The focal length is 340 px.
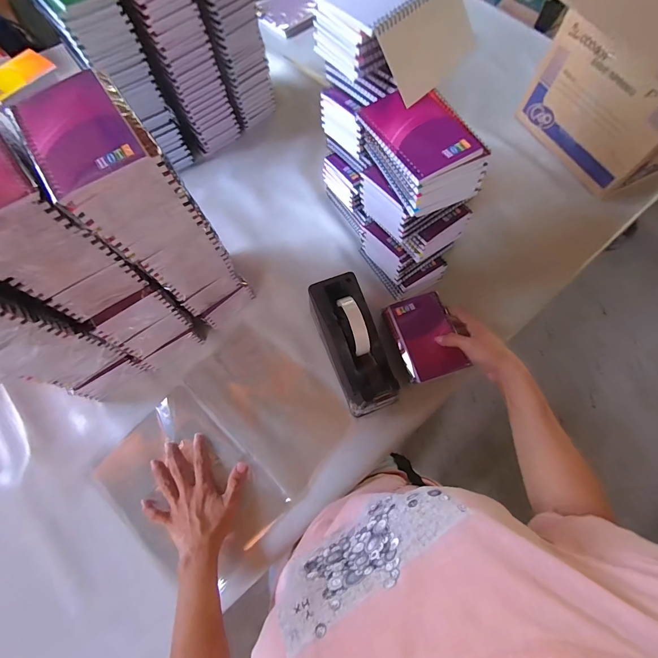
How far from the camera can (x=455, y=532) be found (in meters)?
0.244

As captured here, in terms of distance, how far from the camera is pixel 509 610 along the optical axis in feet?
0.617

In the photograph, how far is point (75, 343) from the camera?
41.7 cm

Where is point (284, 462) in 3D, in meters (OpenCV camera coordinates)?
(-0.067, 0.200, 0.506)

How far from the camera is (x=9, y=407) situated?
521 mm

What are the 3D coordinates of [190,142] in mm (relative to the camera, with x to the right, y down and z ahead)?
(-279, -377, 680)

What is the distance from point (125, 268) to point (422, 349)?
41.2 centimetres

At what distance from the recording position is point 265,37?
851 mm

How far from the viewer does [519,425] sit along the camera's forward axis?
434 millimetres

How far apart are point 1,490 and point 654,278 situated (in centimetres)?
235.8

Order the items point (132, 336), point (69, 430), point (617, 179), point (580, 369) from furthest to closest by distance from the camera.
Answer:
1. point (580, 369)
2. point (617, 179)
3. point (69, 430)
4. point (132, 336)

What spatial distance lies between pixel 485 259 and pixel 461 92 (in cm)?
40.0

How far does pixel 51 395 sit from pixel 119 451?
0.146 m

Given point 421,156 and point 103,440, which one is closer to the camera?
point 421,156

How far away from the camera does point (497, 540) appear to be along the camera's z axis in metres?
0.230

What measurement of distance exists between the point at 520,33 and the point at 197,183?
0.914m

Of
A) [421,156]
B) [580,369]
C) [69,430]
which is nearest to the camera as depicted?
[421,156]

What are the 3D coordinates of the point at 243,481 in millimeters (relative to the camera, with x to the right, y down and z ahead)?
(-124, 221, 489)

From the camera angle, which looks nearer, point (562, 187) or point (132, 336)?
point (132, 336)

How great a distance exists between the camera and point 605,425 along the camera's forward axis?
1.365 m

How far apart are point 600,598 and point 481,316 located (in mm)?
592

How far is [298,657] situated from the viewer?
210mm

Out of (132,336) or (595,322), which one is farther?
(595,322)
